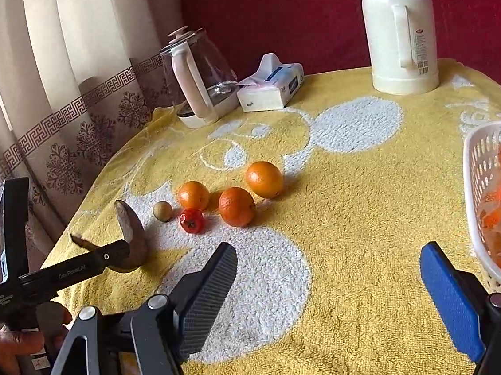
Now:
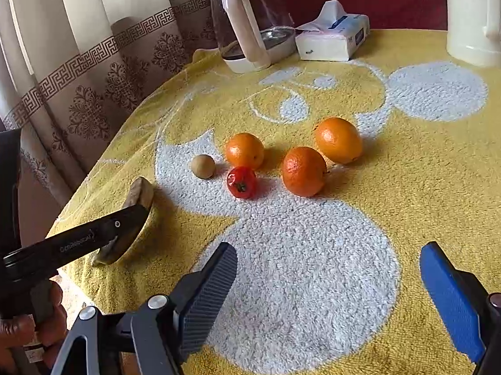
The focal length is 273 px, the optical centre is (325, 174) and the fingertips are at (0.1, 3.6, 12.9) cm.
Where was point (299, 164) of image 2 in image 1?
[229, 201]
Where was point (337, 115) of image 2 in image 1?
[267, 159]
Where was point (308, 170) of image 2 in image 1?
[238, 205]
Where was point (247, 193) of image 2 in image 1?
[196, 229]
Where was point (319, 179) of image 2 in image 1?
[248, 212]
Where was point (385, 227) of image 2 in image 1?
[300, 244]
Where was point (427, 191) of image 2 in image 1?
[336, 211]
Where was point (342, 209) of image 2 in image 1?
[268, 233]
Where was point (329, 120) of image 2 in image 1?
[255, 163]
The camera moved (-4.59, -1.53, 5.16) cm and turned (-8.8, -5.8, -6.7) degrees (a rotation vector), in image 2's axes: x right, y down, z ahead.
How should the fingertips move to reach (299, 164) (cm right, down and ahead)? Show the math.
Match in image 1: (229, 201)
Lens distortion: too large to triangulate
Depth by eye ≈ 20.7 cm
Right of the camera = (x - centre x) · depth / focal length = (299 - 325) · 20.7 / 273 = -2.0 cm
Down from the camera = (y - centre y) · depth / focal length = (164 - 174) · 20.7 / 273 = -0.8 cm
Offset = (right, down, depth) - fingertips = (-2.0, -0.8, 20.7) - (0.1, 3.6, 12.9) = (-2.1, -4.4, 7.8) cm
Between the fingers? no
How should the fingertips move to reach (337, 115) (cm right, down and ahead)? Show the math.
Match in image 1: (267, 159)
Lens distortion: small
Without the rotation = (267, 159) rotated by (8.8, 5.8, 6.7) degrees = (299, 112)
Parallax in x = 299 - 337 = -38 px
Pixels from centre = 299 - 325 = -26 px
Depth = (focal length · move right - pixels from centre · move ahead) / parallax = (273 · (-4.59) - (-26) · 5.16) / (-38) = (-1253.07 - (-134.16)) / (-38) = -1118.91 / (-38) = 29.4 cm
Right of the camera = (x - centre x) · depth / focal length = (337 - 325) · 29.4 / 273 = 1.3 cm
Down from the camera = (y - centre y) · depth / focal length = (115 - 174) · 29.4 / 273 = -6.4 cm
Offset = (right, down, depth) - fingertips = (1.3, -6.4, 29.4) - (0.1, 3.6, 12.9) = (1.2, -10.0, 16.5) cm
Between the fingers? no
